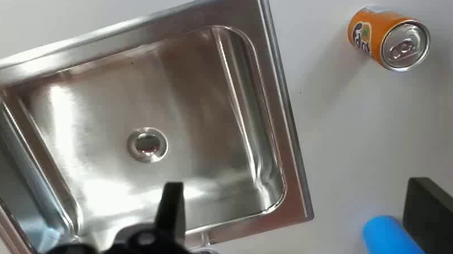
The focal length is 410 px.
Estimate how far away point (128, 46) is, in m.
0.523
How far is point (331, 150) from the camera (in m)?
0.603
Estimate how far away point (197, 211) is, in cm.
70.4
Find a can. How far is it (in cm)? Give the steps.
Position in the image: (387, 34)
Endpoints: (378, 62), (398, 13)
Size in pixels = sqrt((398 - 378)^2 + (62 - 13)^2) = 53 px
Actual size ≈ 5.7 cm
Depth = focal length * actual size / size in pixels = 410 * 5.7 / 53 = 44.1 cm
